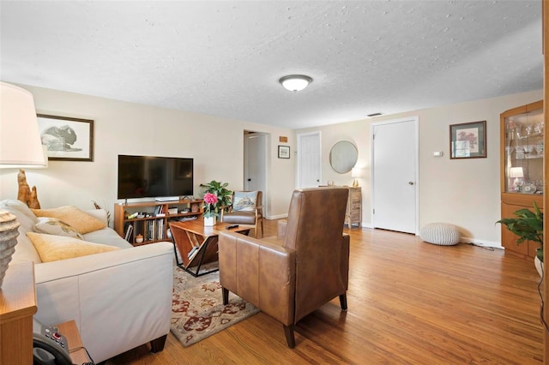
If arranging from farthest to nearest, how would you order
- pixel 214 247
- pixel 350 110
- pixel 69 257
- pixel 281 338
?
pixel 350 110 → pixel 214 247 → pixel 281 338 → pixel 69 257

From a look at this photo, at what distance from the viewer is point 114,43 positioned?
2.24m

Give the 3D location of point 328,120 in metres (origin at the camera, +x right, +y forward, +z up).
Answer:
(1.14, 5.42, 1.30)

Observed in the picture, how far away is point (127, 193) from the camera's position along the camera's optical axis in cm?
379

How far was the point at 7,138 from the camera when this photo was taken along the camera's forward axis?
2.46ft

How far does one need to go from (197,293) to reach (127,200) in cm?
237

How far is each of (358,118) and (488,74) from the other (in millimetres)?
2388

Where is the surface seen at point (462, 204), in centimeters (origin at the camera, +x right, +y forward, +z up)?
(301, 414, -35)

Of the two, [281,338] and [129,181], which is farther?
[129,181]

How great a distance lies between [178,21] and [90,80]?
1.92 meters

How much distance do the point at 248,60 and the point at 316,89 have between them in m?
1.20

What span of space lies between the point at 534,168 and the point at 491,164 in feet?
2.36

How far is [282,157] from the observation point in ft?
21.0

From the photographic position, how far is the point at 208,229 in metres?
2.95

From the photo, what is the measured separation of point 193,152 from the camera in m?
4.77

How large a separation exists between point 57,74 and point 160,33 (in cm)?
178

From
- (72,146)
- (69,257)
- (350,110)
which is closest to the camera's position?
(69,257)

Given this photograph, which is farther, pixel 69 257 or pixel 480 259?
pixel 480 259

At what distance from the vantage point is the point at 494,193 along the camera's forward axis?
12.7 feet

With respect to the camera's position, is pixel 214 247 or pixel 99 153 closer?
pixel 214 247

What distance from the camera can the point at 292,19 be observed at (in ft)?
6.27

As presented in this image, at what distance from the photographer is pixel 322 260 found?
5.86 feet

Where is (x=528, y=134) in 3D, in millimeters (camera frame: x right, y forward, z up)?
(3200, 3256, 610)
